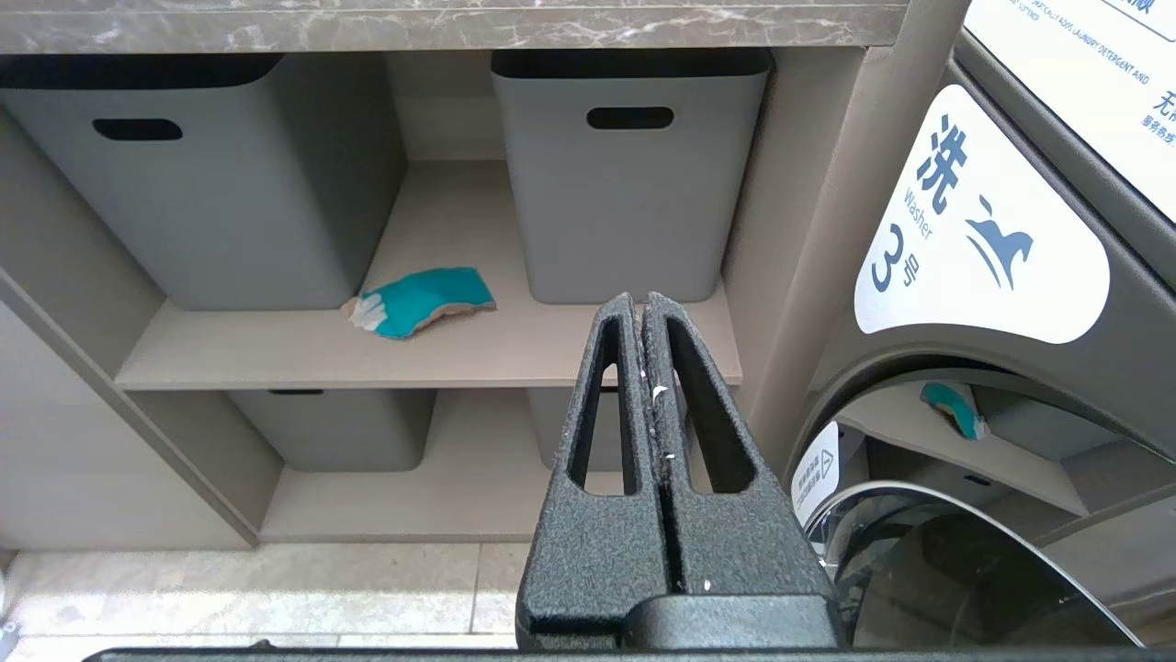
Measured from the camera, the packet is 73.1 centimetres away.
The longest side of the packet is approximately 16.9 centimetres.
